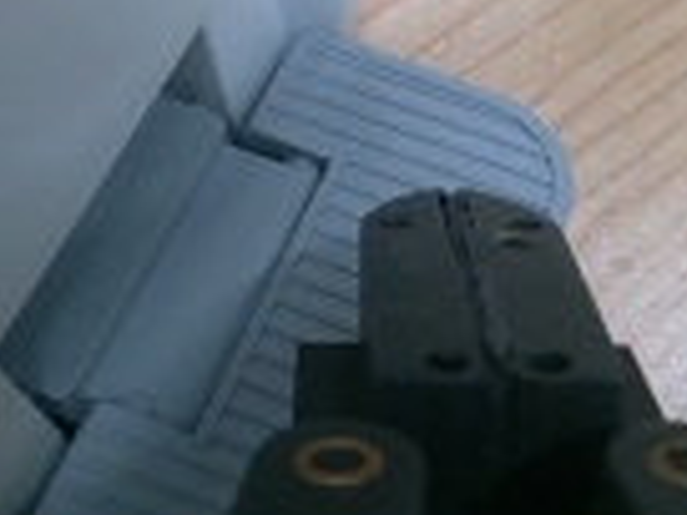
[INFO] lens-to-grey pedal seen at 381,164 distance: 12.7 cm.
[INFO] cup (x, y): Cup not found.
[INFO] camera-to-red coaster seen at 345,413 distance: Not in frame.
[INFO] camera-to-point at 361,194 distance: 12.5 cm.
